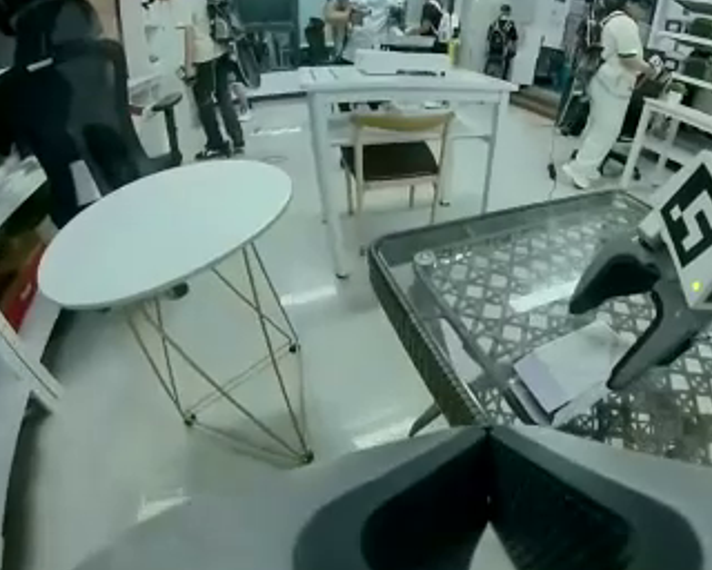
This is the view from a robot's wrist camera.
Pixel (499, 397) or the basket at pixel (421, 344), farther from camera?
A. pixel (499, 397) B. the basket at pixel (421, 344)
B
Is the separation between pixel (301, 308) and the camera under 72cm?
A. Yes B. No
B
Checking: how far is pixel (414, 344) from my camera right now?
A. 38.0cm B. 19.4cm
A
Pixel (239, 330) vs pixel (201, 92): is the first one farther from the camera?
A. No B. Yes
A
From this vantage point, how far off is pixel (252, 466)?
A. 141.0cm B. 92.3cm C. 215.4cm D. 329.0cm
B
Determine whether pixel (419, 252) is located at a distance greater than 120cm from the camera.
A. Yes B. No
B
